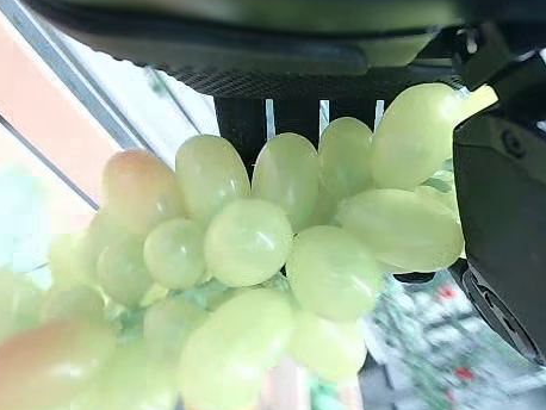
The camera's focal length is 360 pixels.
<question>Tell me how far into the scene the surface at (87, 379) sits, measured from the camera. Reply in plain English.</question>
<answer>The surface at (87, 379) has a depth from the camera of 0.085 m.</answer>
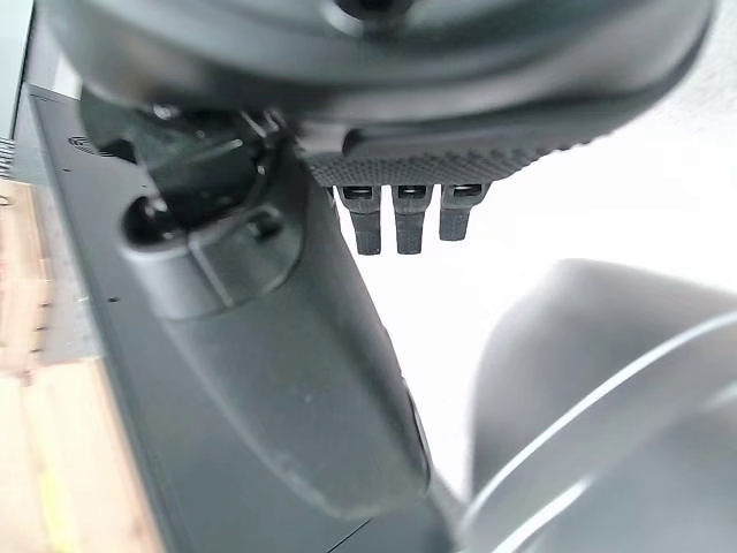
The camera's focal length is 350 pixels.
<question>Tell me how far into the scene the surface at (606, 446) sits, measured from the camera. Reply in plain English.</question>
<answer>The surface at (606, 446) has a depth from the camera of 0.166 m.</answer>
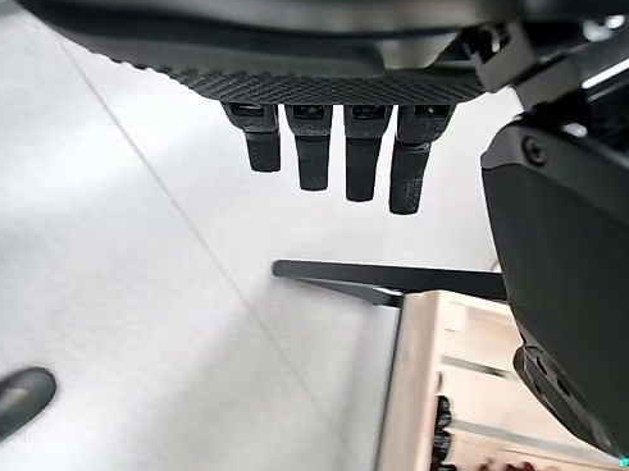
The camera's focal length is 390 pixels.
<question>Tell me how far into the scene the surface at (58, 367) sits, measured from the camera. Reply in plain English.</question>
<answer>The surface at (58, 367) has a depth from the camera of 0.509 m.</answer>
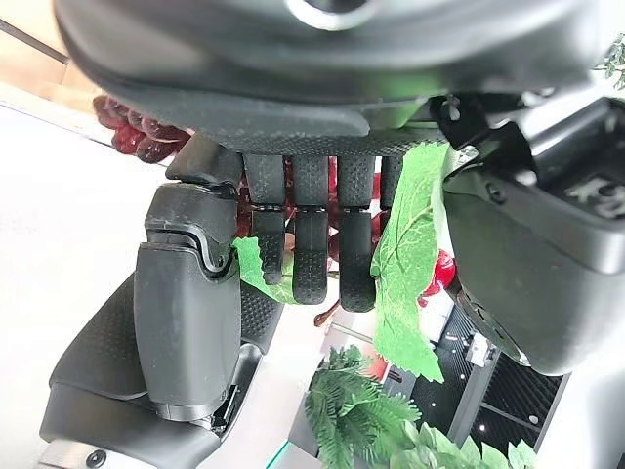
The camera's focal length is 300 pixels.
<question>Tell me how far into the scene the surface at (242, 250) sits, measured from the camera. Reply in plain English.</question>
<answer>The surface at (242, 250) has a depth from the camera of 0.113 m.</answer>
